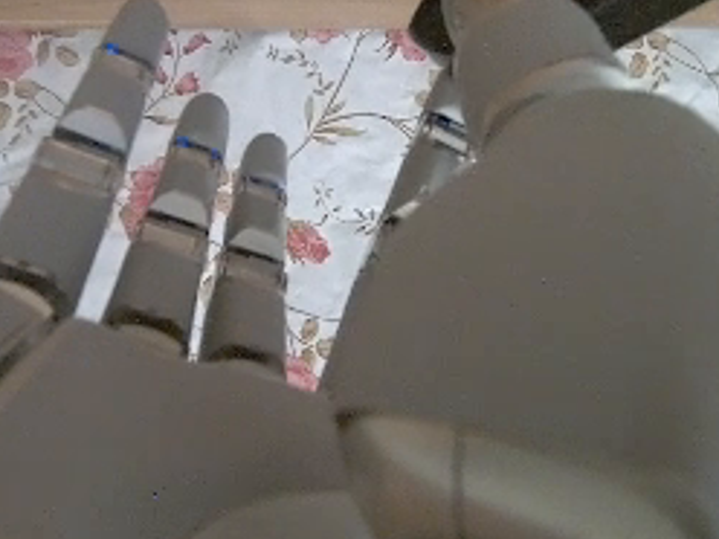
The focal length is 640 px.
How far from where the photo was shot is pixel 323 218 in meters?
0.571

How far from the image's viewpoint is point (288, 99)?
1.869ft

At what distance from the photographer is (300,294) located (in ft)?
1.851

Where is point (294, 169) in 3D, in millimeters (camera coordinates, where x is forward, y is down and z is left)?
(569, -84, 61)

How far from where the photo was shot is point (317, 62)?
0.575m

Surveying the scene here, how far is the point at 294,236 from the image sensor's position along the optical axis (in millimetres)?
567

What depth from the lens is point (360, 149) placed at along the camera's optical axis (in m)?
0.579

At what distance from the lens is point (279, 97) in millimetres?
568

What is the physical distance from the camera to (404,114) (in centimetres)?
58.7

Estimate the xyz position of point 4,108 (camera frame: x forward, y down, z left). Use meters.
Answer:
(0.531, -0.131, 0.312)

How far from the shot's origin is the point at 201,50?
1.824 feet
